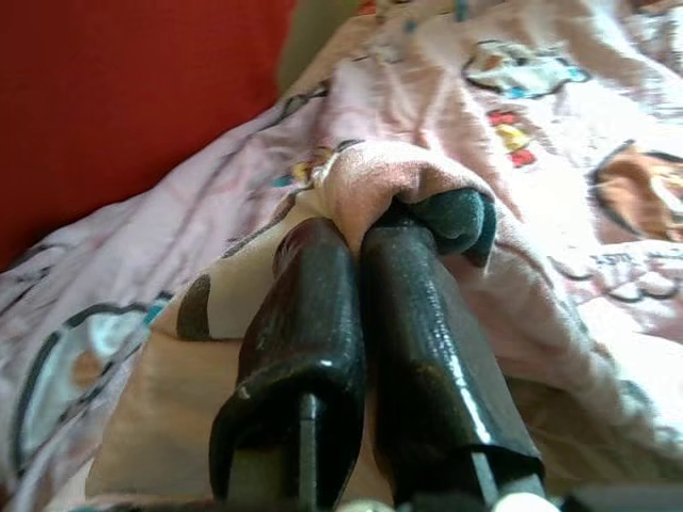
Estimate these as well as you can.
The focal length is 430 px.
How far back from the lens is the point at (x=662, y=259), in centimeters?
38.9 centimeters.
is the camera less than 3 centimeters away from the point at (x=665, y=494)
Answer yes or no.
No.
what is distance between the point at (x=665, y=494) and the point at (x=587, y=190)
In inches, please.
21.3 inches.
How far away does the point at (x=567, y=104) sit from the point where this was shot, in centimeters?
62.6 centimeters.
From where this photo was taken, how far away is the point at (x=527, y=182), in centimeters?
52.4 centimeters.
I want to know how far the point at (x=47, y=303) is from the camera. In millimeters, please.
392 millimeters.
